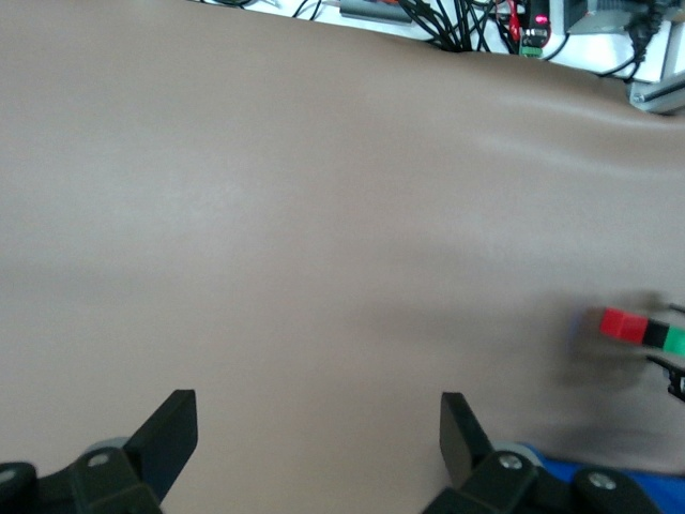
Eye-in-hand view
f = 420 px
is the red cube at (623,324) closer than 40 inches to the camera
yes
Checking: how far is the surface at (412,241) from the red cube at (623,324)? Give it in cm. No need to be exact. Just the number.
29
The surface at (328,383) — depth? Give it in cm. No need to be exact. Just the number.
56
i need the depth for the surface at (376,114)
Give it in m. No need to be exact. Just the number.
0.53
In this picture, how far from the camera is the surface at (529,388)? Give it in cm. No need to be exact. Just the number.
57
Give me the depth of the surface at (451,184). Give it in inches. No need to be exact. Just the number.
21
